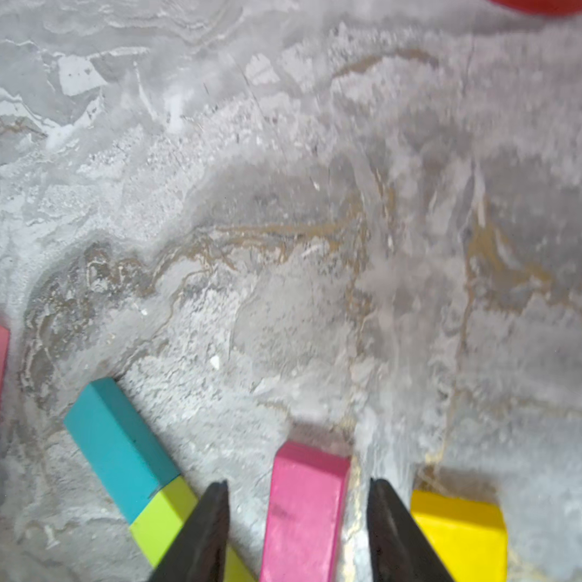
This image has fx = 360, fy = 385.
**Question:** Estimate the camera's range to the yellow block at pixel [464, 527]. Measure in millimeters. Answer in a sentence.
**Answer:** In this image, the depth of the yellow block at pixel [464, 527] is roughly 121 mm.

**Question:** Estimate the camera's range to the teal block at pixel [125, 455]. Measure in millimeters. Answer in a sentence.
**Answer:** In this image, the depth of the teal block at pixel [125, 455] is roughly 171 mm.

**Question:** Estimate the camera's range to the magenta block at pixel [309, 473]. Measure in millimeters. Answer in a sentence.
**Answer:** In this image, the depth of the magenta block at pixel [309, 473] is roughly 140 mm.

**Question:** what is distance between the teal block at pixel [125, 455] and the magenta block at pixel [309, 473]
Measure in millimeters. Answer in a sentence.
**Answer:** Taking depth into account, the teal block at pixel [125, 455] and the magenta block at pixel [309, 473] are 91 mm apart.

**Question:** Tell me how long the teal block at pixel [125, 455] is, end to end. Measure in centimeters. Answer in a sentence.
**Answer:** At its longest, the teal block at pixel [125, 455] measures roughly 5.9 cm.

